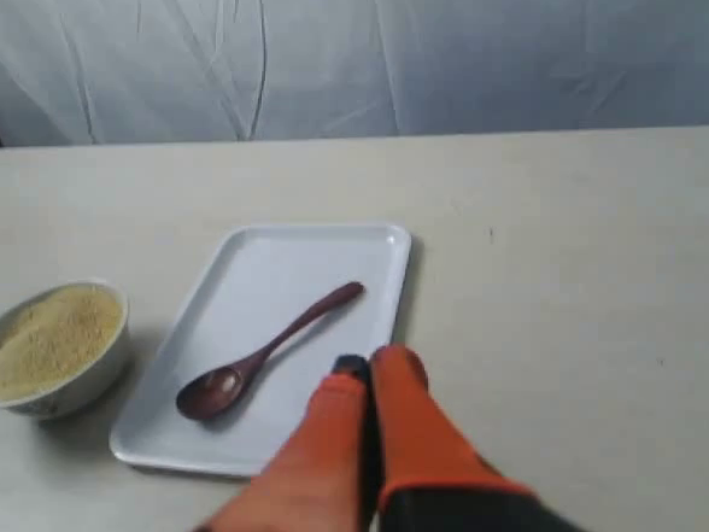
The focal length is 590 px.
spoon visible? True or false? Answer: true
I want to know how far the spot at pixel <151, 35> is from the camera. Answer: 33.6 inches
Can you estimate how far the spot at pixel <630, 272> is from the spot at pixel <268, 410>? Answer: 11.9 inches
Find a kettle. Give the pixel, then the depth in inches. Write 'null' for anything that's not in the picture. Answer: null
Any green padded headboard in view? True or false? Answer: false
